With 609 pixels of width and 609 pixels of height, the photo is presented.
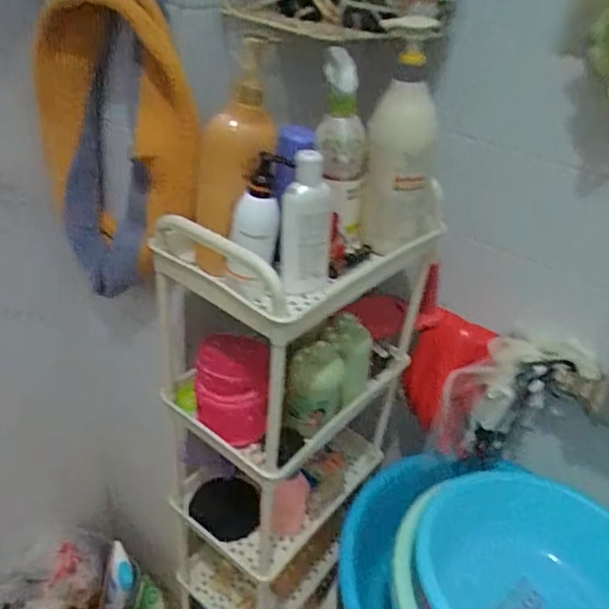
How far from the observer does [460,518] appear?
2.766 ft

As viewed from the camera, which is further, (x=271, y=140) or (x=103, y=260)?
(x=103, y=260)

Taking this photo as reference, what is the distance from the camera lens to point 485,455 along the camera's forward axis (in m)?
0.96

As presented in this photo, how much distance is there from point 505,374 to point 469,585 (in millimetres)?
305

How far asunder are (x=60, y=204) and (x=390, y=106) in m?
0.46

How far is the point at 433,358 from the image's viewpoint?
924 millimetres

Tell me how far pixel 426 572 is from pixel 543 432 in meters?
0.32

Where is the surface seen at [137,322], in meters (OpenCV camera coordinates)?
(-0.262, 0.028, 0.875)

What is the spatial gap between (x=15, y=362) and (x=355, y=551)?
643 millimetres

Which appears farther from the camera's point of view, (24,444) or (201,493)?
(24,444)

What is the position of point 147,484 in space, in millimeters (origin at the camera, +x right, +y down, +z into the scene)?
(-318, 364, 1128)

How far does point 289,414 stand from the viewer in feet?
2.32

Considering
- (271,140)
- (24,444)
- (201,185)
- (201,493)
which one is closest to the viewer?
(271,140)

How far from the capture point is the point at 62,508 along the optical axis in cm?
110.3

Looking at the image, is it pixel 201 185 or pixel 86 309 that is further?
pixel 86 309

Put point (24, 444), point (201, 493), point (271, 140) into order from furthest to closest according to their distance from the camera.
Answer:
point (24, 444)
point (201, 493)
point (271, 140)

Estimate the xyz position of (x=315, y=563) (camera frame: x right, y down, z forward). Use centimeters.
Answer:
(2.1, 48.6, 104.5)

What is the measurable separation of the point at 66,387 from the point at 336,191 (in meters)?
0.62

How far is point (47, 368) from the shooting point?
0.94 metres

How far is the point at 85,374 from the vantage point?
3.121ft

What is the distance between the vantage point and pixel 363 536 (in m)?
0.92

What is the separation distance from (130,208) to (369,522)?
62.9 centimetres

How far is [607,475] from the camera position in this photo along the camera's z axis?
0.93 m
